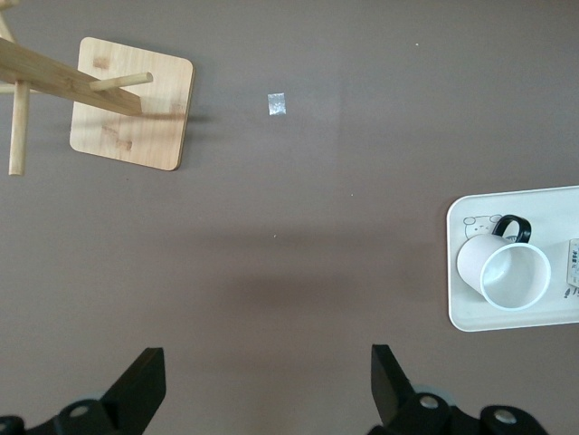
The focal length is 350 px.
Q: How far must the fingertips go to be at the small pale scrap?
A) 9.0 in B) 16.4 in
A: B
